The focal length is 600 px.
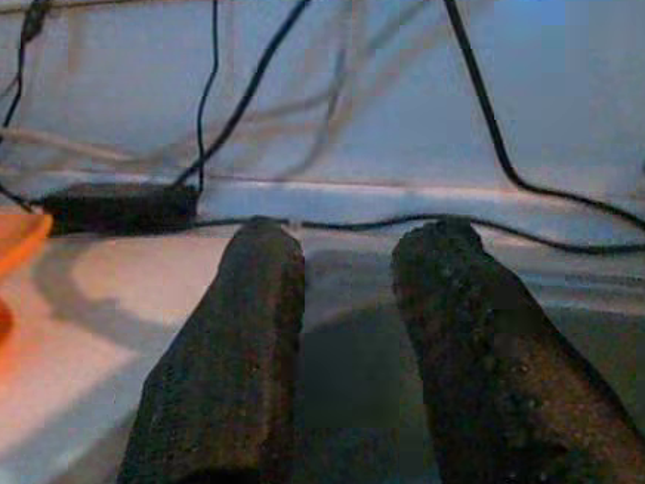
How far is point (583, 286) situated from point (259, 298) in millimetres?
346

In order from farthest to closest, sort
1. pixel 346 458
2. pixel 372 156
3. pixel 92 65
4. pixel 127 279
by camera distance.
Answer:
1. pixel 92 65
2. pixel 372 156
3. pixel 127 279
4. pixel 346 458

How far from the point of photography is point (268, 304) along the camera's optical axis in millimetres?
76

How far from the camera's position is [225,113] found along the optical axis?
48.9 cm

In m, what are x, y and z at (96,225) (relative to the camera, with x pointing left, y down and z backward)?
(0.194, -0.014, -0.504)

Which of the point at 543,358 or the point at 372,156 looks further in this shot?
the point at 372,156

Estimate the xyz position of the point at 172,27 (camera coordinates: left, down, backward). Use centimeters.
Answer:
(12.7, -18.1, -48.6)

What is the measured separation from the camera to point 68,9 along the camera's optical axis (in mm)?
524

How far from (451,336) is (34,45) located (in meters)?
0.589

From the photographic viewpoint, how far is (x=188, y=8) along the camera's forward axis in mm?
477

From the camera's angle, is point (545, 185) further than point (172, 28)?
No

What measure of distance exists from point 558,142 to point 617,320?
12.6 centimetres

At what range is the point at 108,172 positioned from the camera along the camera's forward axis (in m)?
0.558

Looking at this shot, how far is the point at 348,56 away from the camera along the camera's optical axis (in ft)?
1.426

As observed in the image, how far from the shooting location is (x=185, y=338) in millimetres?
71

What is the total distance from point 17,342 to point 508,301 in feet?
1.058

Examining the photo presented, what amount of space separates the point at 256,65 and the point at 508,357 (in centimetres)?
43.6

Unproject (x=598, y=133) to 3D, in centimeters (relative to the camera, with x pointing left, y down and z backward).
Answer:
(-18.4, -7.2, -39.6)

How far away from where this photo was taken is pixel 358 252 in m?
0.430

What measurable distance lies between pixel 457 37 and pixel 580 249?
0.551ft

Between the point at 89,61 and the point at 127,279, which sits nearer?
the point at 127,279

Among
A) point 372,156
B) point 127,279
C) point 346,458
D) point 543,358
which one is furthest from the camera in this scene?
point 372,156

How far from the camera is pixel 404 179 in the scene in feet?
1.524
